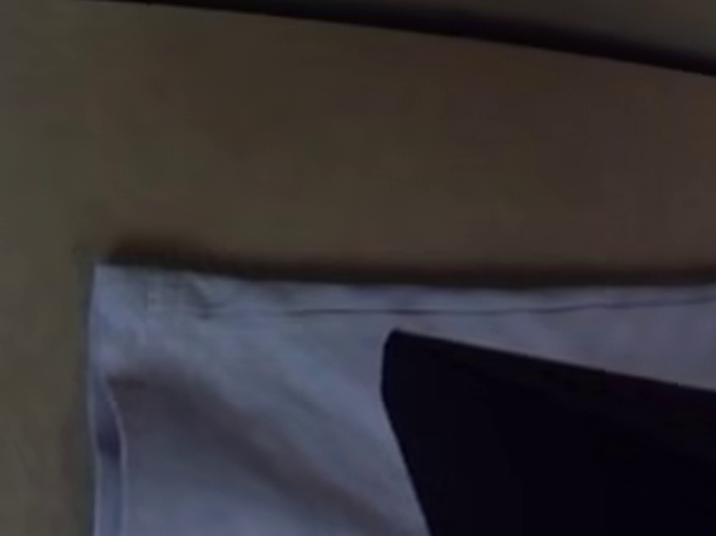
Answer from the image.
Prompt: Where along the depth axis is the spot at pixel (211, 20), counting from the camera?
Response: ~21.9 centimetres

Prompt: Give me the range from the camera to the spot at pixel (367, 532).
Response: ~20.3 centimetres

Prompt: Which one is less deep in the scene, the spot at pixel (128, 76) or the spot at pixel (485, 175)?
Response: the spot at pixel (128, 76)

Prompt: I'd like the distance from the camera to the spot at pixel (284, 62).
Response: ~22.5 centimetres

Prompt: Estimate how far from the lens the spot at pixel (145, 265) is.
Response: ~19.6 centimetres

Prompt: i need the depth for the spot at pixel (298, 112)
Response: ~22.3 centimetres

